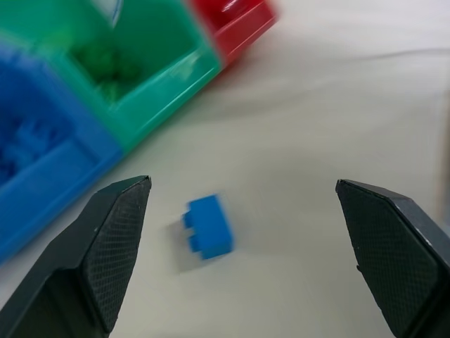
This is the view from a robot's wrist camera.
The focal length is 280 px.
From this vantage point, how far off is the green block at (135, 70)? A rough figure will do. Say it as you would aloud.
Two hundred seventy-four millimetres.

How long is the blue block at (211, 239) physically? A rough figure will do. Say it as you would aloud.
Thirty-five millimetres.

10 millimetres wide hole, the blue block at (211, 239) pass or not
No.

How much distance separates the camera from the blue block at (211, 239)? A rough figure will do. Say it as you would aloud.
One hundred fifty-five millimetres.

